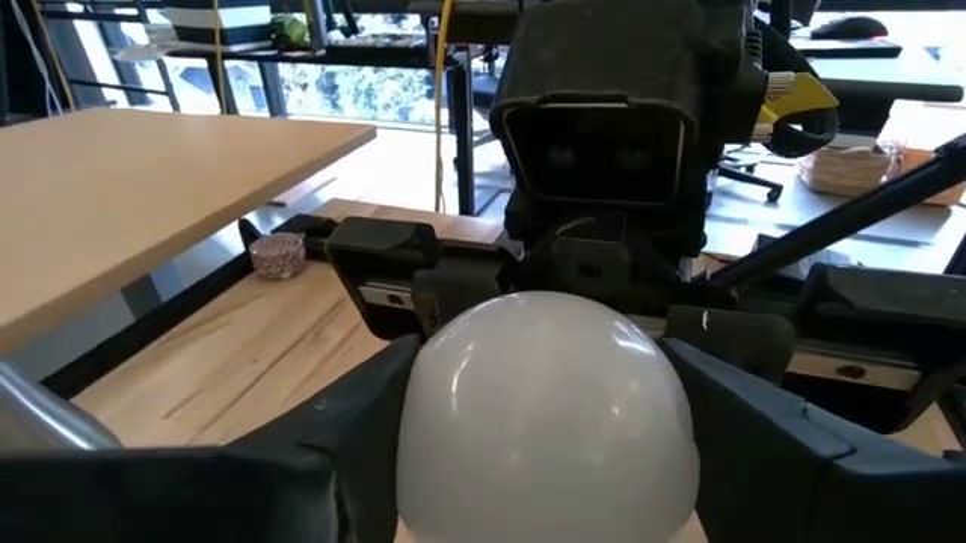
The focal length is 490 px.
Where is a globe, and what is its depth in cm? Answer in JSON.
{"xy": [545, 411], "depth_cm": 8.0}
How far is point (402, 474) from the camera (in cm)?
8.6
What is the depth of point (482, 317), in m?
0.09
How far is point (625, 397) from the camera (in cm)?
8.1
